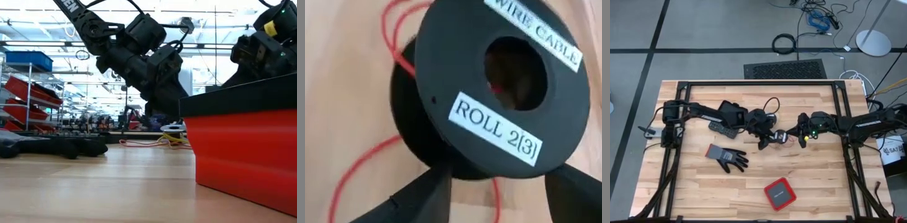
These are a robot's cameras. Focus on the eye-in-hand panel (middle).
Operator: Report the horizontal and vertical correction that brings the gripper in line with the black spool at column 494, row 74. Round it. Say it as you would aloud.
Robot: left: zero centimetres, up: three centimetres
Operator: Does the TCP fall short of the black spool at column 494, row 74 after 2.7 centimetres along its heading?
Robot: no
